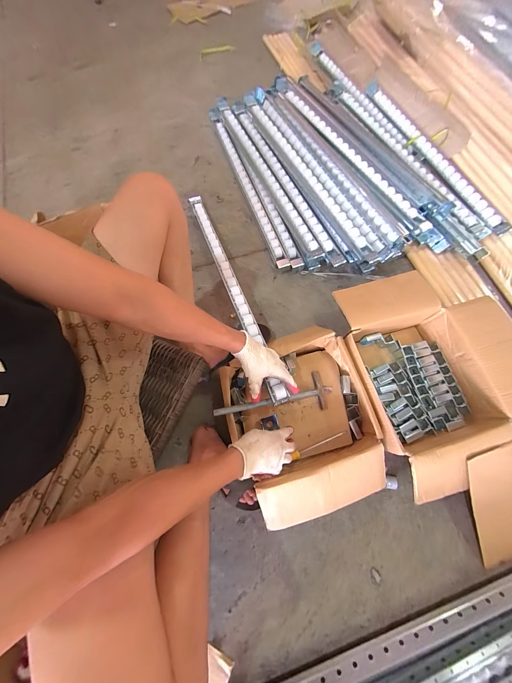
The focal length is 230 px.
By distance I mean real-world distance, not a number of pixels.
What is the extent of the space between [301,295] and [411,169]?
24.85 inches

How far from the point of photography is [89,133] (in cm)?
117.9

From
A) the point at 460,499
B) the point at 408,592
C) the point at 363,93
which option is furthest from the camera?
the point at 363,93

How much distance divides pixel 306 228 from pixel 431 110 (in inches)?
33.23

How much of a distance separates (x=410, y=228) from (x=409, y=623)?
1064 mm

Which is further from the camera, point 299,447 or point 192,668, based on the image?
point 299,447

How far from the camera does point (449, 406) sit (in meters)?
0.665

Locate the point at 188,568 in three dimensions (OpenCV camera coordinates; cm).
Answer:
(-10.4, 35.0, 36.2)

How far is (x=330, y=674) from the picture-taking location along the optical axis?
490mm

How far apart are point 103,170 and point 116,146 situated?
0.531 ft

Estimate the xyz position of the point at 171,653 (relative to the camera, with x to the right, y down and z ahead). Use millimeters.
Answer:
(-104, 385, 290)

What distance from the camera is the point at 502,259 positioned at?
0.844 metres

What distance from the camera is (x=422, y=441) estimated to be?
0.617 meters

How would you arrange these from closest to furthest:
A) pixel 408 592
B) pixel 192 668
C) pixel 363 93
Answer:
pixel 192 668, pixel 408 592, pixel 363 93

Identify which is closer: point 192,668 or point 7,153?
point 192,668

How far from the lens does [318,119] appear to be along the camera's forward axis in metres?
0.918

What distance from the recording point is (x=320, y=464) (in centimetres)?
53.4

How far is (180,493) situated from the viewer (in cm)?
35.0

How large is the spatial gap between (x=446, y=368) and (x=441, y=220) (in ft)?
1.678

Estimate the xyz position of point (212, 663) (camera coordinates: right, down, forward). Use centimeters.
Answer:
(-7.6, 56.3, 41.0)

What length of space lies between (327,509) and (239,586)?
28.4 centimetres

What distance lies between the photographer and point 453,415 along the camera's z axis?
2.135 ft

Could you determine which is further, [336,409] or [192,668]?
[336,409]
